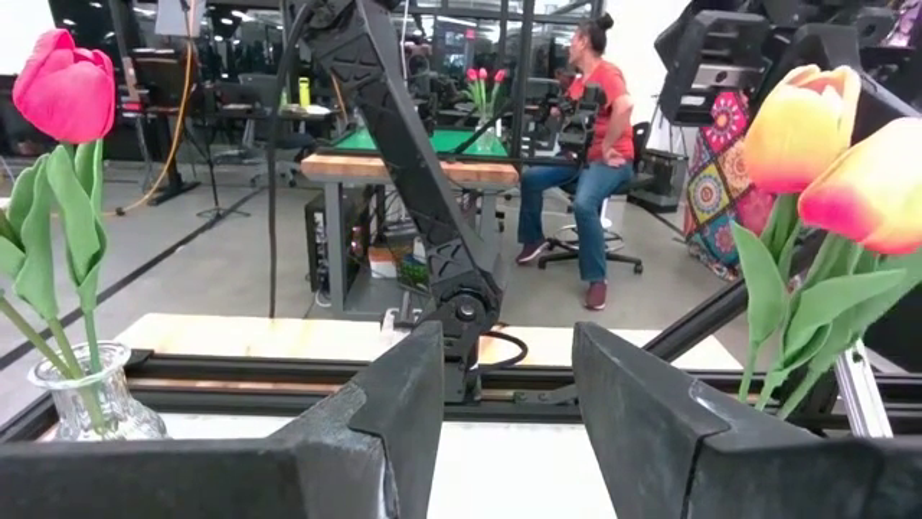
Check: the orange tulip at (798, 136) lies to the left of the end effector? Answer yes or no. No
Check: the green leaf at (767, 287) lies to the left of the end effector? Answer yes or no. No
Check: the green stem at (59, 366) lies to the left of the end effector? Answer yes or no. Yes
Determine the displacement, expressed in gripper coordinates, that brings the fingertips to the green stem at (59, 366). 0.253 m left, 0.096 m down, 0.140 m forward.
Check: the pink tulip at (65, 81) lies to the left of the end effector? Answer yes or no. Yes
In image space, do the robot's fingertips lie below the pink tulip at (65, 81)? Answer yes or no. Yes.
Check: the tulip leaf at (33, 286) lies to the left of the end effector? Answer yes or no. Yes
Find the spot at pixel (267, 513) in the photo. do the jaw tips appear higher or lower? Higher.
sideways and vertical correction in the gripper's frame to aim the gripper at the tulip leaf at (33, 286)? 0.233 m left, 0.036 m down.
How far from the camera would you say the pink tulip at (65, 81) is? About 0.188 m.
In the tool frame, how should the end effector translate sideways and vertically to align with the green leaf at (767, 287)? 0.125 m right, 0.025 m down.
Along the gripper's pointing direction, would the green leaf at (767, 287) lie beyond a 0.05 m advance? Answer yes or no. Yes
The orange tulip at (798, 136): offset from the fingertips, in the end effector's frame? 0.107 m right, 0.042 m up, 0.072 m forward.
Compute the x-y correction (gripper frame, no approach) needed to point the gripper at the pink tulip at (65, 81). 0.173 m left, 0.061 m up.
